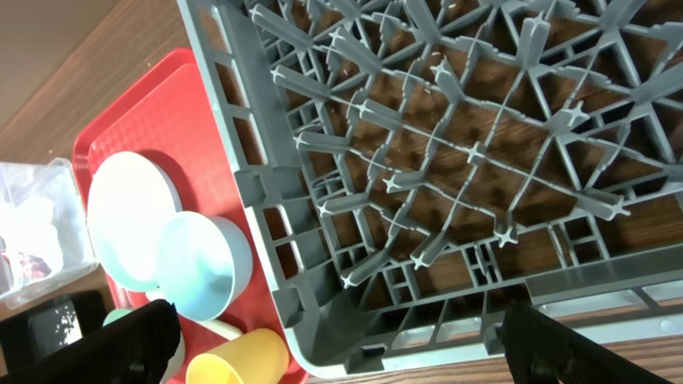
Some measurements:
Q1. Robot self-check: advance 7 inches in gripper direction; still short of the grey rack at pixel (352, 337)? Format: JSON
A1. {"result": false}

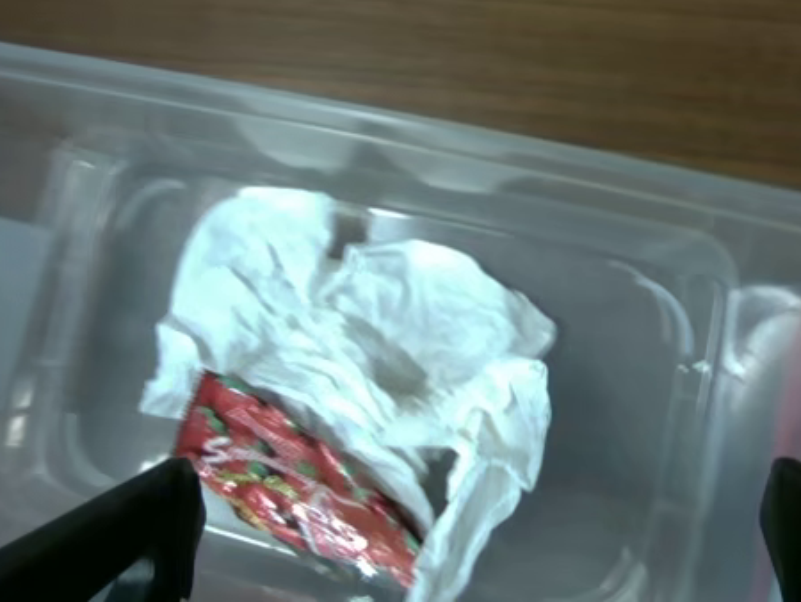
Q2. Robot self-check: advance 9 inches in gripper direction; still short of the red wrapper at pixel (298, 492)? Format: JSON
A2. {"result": false}

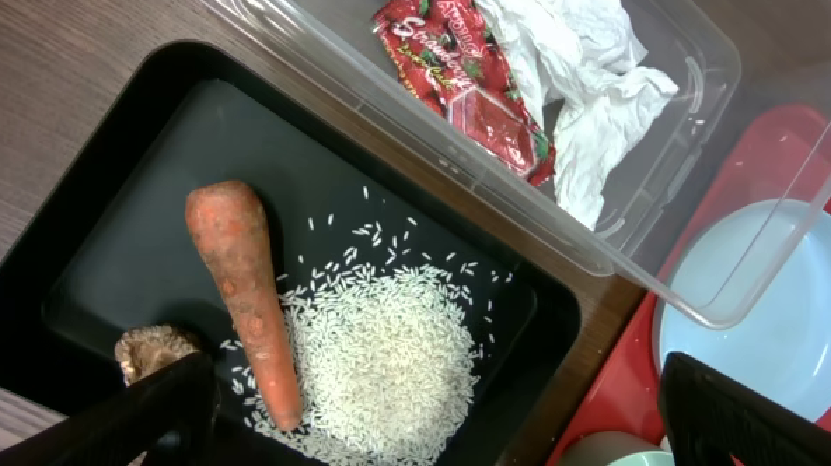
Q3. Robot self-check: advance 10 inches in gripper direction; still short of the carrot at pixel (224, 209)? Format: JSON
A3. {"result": false}

